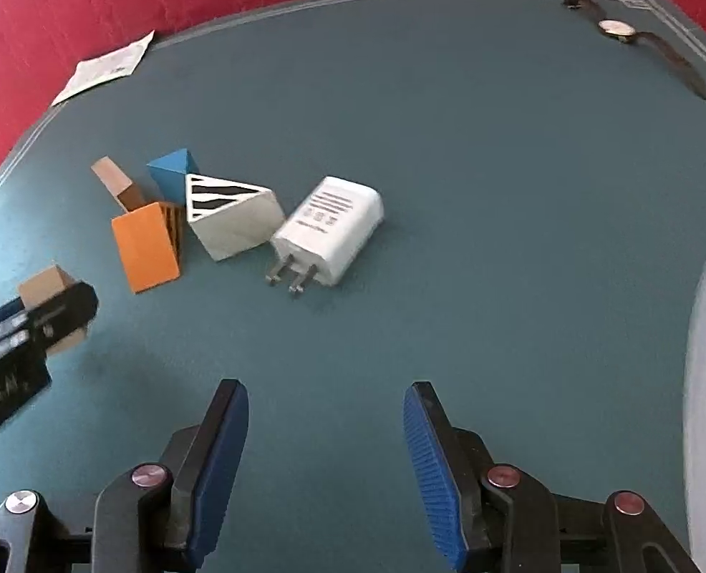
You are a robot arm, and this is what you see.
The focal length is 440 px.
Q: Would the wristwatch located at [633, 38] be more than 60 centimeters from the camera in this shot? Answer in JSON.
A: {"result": false}
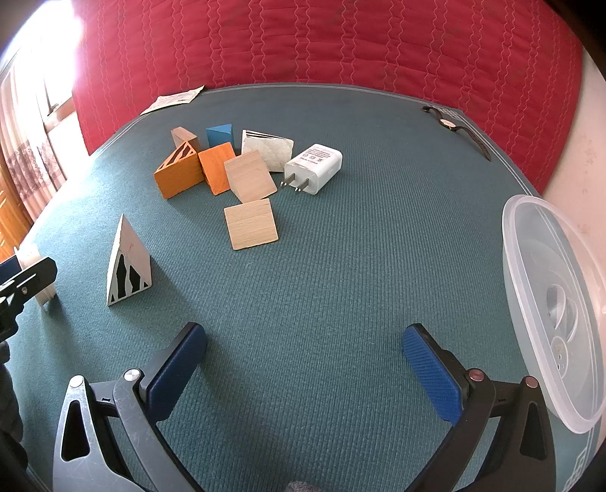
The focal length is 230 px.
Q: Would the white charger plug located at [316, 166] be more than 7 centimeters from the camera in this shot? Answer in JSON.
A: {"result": true}
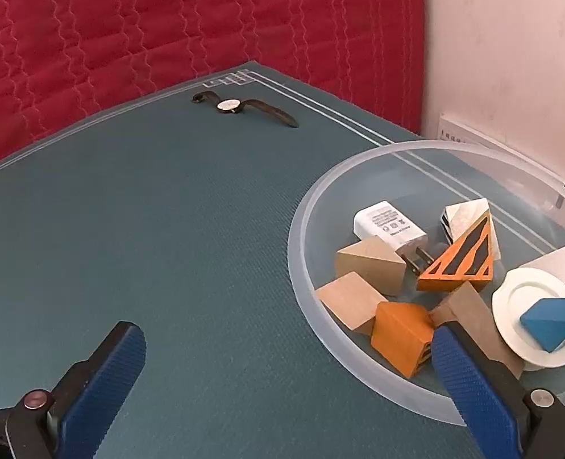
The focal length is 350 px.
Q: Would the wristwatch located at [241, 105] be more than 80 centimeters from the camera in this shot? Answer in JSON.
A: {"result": false}
